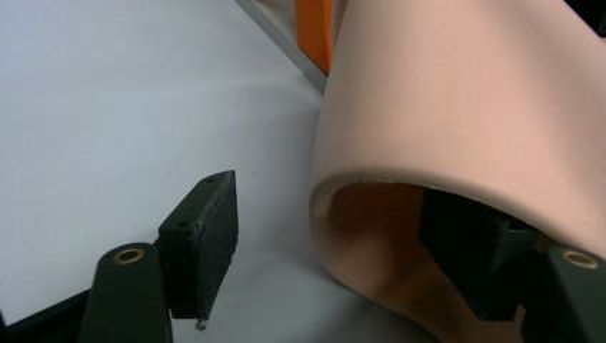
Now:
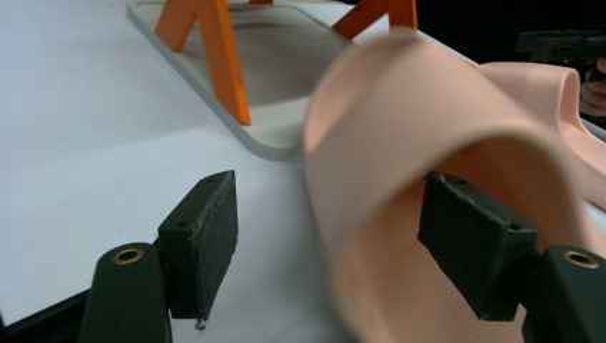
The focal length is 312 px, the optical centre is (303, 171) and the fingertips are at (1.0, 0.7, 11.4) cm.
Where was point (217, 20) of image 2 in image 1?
out of view
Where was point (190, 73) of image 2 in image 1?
[270, 21]
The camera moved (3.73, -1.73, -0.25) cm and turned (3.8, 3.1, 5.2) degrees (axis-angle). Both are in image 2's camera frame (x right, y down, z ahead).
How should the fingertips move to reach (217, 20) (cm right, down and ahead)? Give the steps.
In image 1: out of view, so can't triangulate
Depth by eye ≈ 19.5 cm
Right of the camera ≈ -5.4 cm
Down from the camera ≈ -9.6 cm
From the fingertips = (right, down, depth) - fingertips = (-5.4, -9.6, 19.5) - (1.0, 0.7, 11.4) = (-6.4, -10.3, 8.1) cm
If I closed now, would that point be between the fingertips? no
